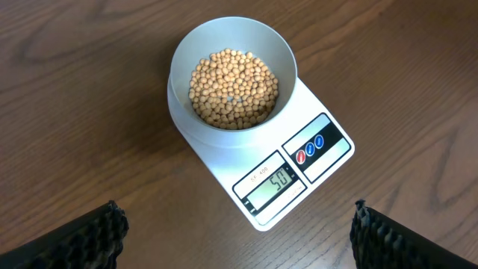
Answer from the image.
**Question:** What's the straight-line gap from fingertip to the display @ (279, 180)?
**Answer:** 18.2 cm

**Question:** Give the straight-line distance between the white scale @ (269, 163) and the tool tip.
**Answer:** 18.0 cm

